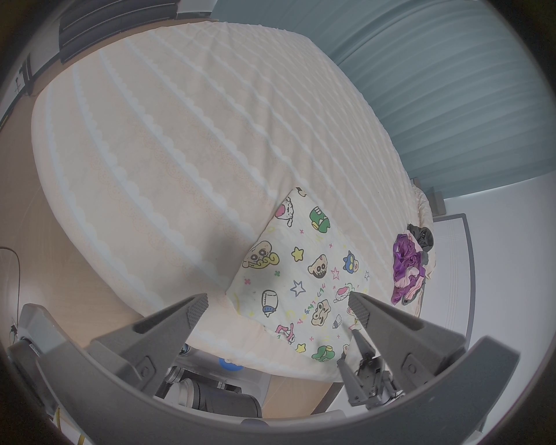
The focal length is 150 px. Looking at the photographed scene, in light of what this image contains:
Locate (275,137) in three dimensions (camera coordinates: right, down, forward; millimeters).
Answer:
(-4, -170, 275)

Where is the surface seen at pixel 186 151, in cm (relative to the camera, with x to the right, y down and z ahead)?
(-13.1, -10.4, 18.4)

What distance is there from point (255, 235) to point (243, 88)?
0.317 meters

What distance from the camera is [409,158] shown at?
1.098 meters

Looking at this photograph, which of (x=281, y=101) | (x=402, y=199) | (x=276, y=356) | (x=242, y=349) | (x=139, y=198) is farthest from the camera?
(x=402, y=199)

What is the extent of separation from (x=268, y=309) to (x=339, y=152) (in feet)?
1.405

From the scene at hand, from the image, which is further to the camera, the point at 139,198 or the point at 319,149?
the point at 319,149

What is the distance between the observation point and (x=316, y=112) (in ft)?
1.232

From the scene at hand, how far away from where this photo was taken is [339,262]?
272 mm

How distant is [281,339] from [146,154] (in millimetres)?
352

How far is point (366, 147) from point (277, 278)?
2.082 feet

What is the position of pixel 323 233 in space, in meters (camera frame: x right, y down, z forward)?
(0.082, 0.020, 0.258)

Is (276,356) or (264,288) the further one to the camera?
(276,356)

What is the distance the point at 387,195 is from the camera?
1.842 feet

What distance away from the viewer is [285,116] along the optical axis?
0.301 metres

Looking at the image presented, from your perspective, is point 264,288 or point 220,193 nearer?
point 264,288

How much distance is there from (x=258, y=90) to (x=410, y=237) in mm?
871

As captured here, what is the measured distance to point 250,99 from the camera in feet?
0.844

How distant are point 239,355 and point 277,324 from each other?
0.090 meters

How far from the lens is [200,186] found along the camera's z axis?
0.190 m

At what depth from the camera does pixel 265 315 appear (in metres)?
0.165

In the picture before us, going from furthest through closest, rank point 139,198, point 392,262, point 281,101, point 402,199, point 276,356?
point 402,199
point 392,262
point 281,101
point 276,356
point 139,198

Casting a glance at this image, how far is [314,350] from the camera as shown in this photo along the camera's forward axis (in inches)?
8.53
